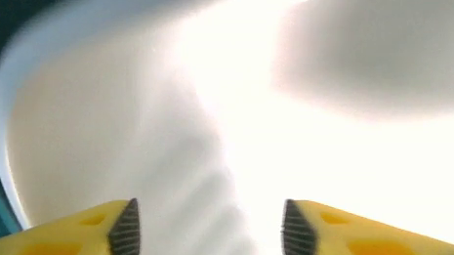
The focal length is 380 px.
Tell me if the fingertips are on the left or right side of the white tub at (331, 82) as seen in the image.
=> left
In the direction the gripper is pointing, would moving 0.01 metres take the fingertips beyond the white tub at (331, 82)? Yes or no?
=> No
